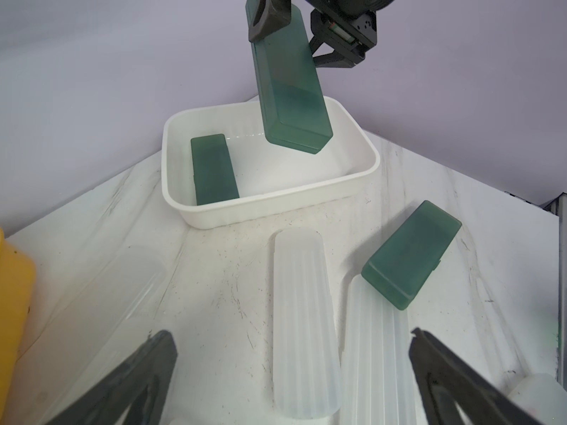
My fingers vs the box seen at (x=268, y=211): how far apart, left to right? Answer in cm.
Answer:
left by 4.7 cm
Tool tip moves 21 cm along its heading. Still short of the box seen at (x=268, y=211) afterwards? Answer yes or no.
Answer:
yes
